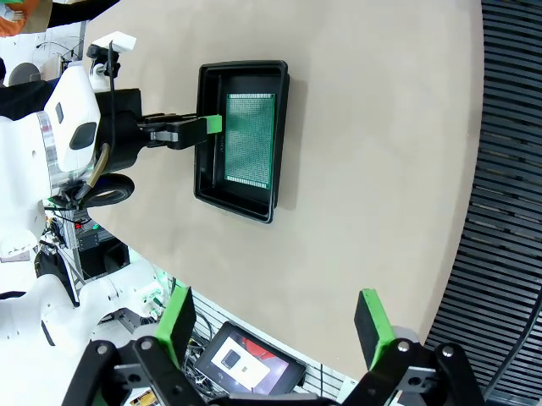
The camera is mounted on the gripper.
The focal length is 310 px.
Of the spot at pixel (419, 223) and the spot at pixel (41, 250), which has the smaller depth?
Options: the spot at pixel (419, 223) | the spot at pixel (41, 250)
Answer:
the spot at pixel (419, 223)
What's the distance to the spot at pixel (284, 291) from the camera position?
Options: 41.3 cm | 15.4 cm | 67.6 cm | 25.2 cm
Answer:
41.3 cm
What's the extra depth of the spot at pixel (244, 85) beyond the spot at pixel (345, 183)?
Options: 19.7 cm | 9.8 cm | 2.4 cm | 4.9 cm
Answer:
4.9 cm
